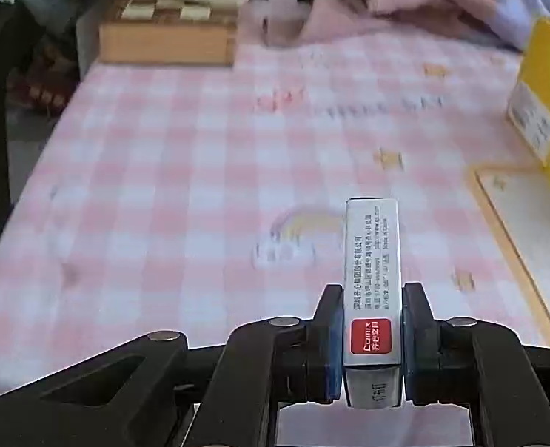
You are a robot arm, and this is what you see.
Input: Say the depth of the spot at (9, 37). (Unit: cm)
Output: 56.3 cm.
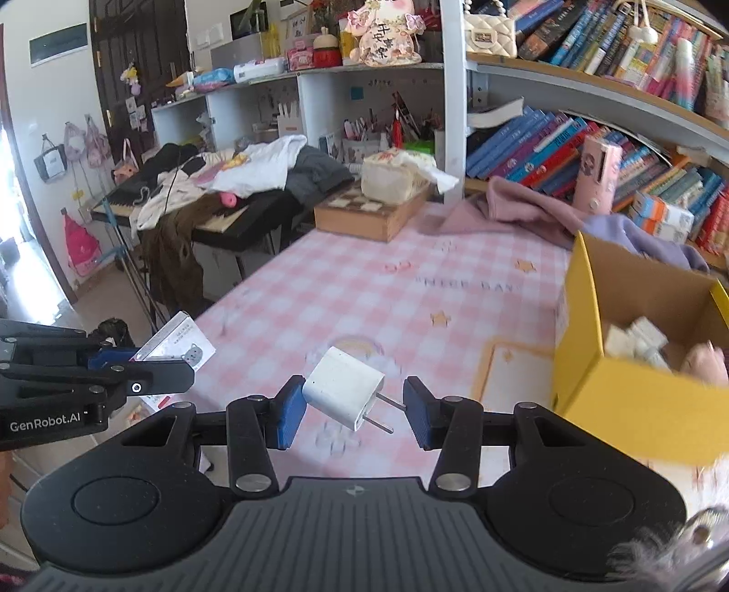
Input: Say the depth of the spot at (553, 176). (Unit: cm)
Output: 59.5 cm.
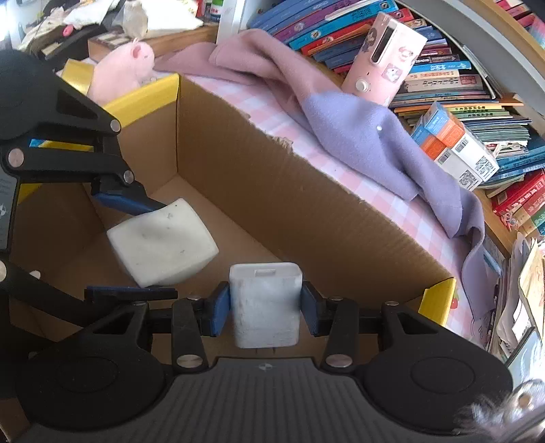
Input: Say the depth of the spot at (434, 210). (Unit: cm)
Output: 29.7 cm.
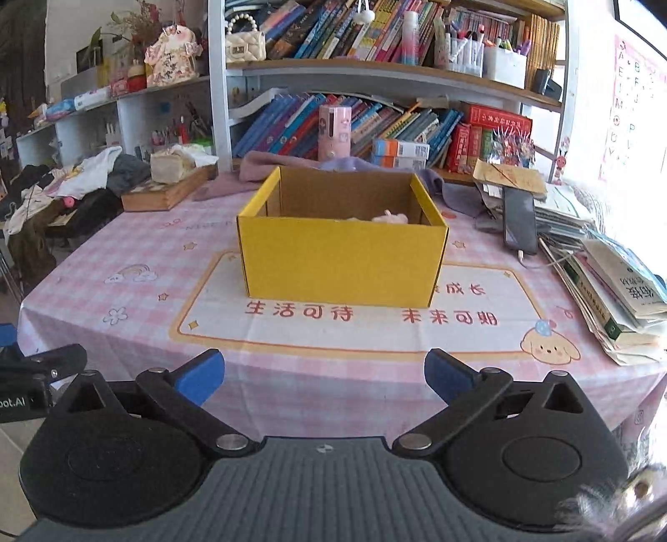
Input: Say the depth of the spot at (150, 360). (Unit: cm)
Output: 33.8 cm.
